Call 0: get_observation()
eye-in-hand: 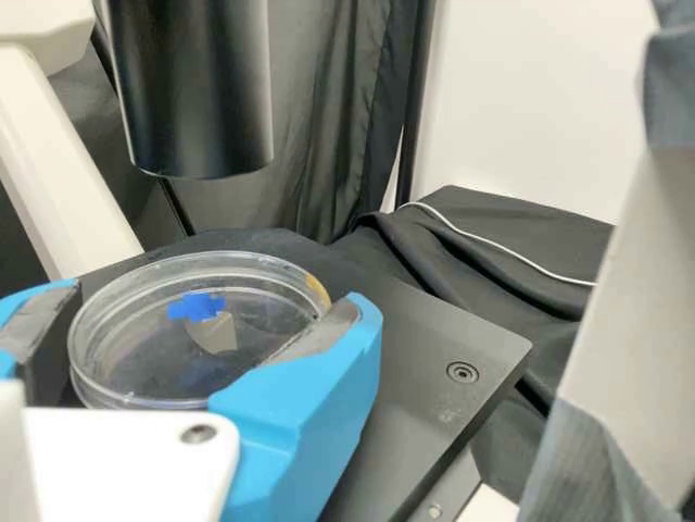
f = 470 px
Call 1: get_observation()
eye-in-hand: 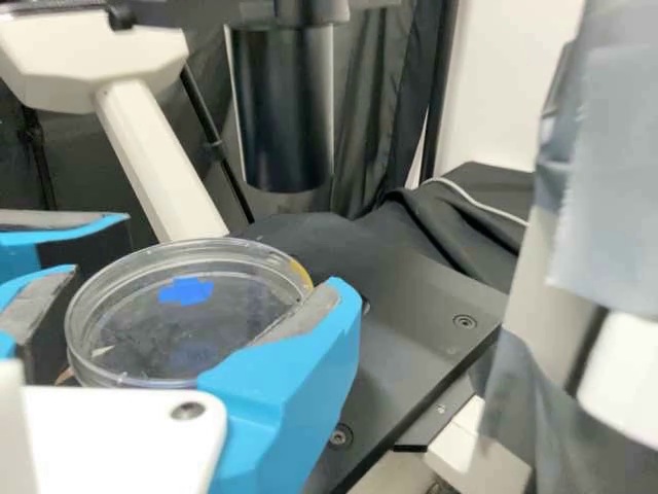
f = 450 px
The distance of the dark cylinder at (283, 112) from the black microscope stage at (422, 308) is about 13.5 centimeters.
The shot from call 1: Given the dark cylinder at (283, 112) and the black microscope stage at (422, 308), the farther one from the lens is the black microscope stage.
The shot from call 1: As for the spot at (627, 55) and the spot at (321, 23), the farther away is the spot at (321, 23).
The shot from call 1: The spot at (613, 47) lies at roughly 8.7 centimeters from the camera.
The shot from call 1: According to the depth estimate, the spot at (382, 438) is 18.9 centimeters from the camera.
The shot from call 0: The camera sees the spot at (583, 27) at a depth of 70.1 centimeters.
